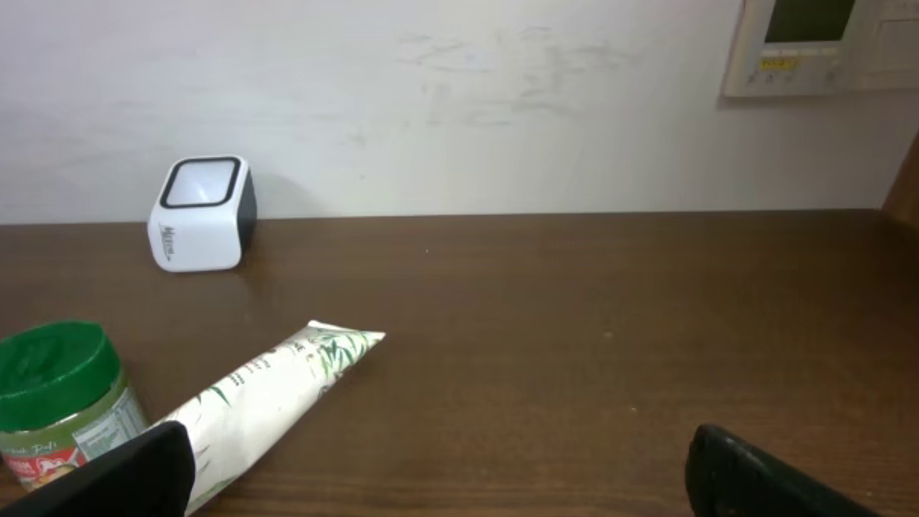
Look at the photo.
What's the sideways correction so the jaws line up with the jar in millimeters?
left: 193 millimeters
how far ahead of the gripper tips is the jar along its axis
I need it in millimeters.
121 millimeters
